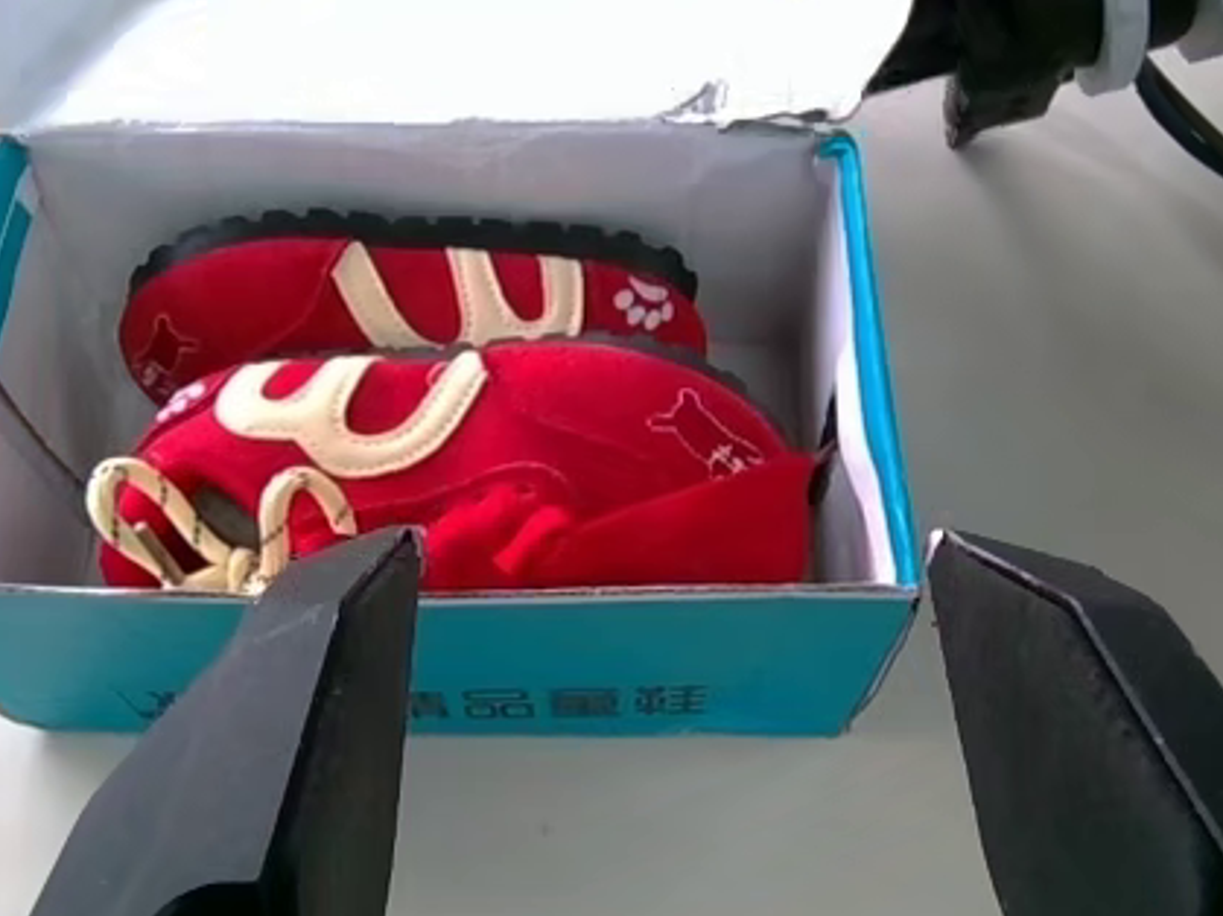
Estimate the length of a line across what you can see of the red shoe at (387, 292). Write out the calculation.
Actual size: about 14.2 cm
Edge pixels: (124, 315), (685, 267)
Apparent size = sqrt((685 - 124)^2 + (315 - 267)^2) = 563 px
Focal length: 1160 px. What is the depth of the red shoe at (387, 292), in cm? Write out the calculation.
Distance = focal length * actual size / apparent size = 1160 * 14.2 / 563 = 29.3 cm
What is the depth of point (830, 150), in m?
0.269
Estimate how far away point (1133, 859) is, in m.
0.069
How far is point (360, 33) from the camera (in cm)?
31.9
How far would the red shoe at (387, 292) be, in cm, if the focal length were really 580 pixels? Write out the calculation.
Distance = focal length * actual size / apparent size = 580 * 14.2 / 563 = 14.6 cm
